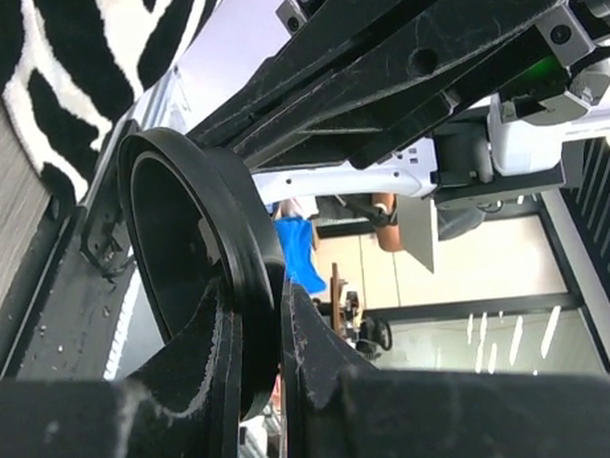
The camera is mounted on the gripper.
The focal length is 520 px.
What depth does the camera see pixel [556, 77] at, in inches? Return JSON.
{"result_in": 10.5}
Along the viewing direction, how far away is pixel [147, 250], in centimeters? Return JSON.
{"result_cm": 17.2}
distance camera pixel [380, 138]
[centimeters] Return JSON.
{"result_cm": 21.0}
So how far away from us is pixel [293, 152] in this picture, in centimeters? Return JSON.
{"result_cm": 19.6}
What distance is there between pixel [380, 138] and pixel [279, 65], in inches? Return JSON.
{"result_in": 2.4}
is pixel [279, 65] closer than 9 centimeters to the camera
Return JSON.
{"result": false}
